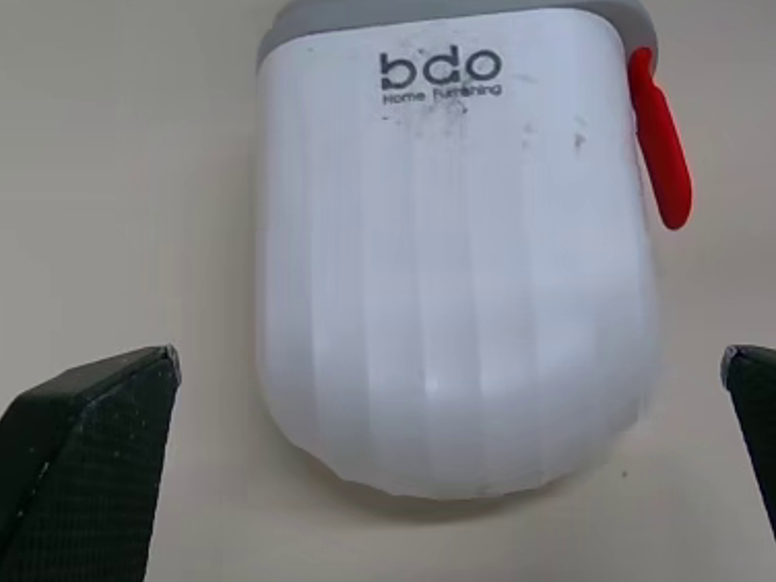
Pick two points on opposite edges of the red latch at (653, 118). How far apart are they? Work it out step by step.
Actual span ≈ 3.1 cm
Edge pixels: (635, 54), (683, 223)
Span in pixels = √((683 − 635)² + (223 − 54)²) = 176 px
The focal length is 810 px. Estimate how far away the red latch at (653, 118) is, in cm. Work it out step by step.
Distance from the camera = focal length × actual span / span in pixels = 810 × 3.1 / 176 = 14.3 cm
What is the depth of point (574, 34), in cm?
13.0
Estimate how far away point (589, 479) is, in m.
0.133
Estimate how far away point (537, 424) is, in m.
0.114
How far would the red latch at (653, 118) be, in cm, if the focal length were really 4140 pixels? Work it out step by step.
Distance from the camera = focal length × actual span / span in pixels = 4140 × 3.1 / 176 = 72.9 cm
